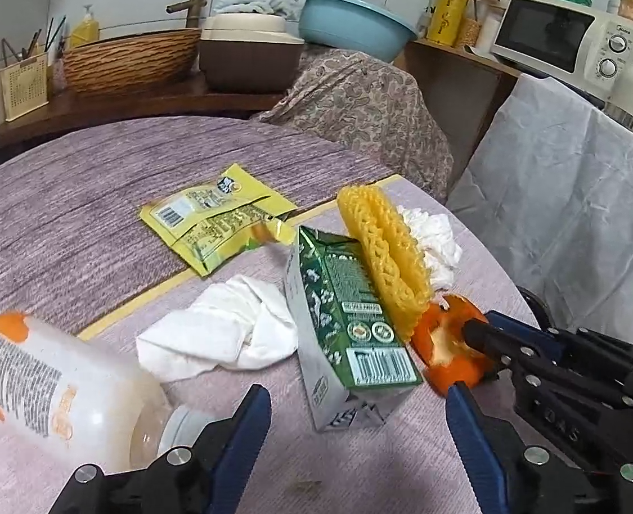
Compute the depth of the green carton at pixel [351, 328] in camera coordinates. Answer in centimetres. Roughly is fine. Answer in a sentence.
The green carton at pixel [351, 328] sits 16 centimetres from the camera.
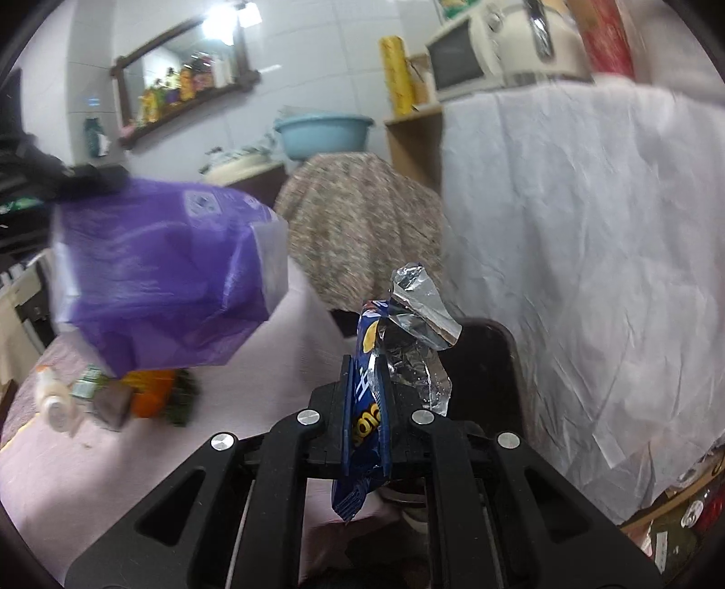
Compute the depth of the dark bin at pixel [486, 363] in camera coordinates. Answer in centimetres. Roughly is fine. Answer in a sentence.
The dark bin at pixel [486, 363] sits 45 centimetres from the camera.
